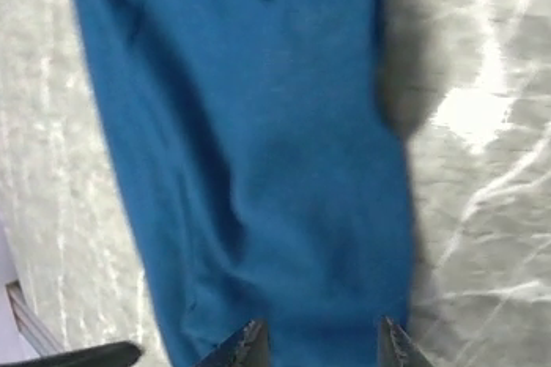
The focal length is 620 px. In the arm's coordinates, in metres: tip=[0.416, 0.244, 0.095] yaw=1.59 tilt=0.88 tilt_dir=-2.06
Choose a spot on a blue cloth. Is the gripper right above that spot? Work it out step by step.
Blue cloth: at (233, 52)
Spot straight below the gripper: (505, 237)
Gap right in the picture ~ -0.121 m
Gap up in the picture ~ 0.043 m
Picture right, in the arm's axes = (cos(yaw), sin(yaw)) = (cos(1.59), sin(1.59)) = (-0.019, 1.000)
Picture up, in the arm's axes = (-sin(yaw), cos(yaw)) = (-1.000, -0.019)
Move = gap right * picture right + gap up * picture up = -0.121 * (-0.019, 1.000) + 0.043 * (-1.000, -0.019) = (-0.041, -0.122) m
New position = tip + move = (0.416, 0.244) + (-0.041, -0.122) = (0.375, 0.122) m
Length of the move = sqrt((-0.041)**2 + (-0.122)**2) = 0.129 m
Lined up (within 0.02 m)? 0.129 >= 0.02, so no
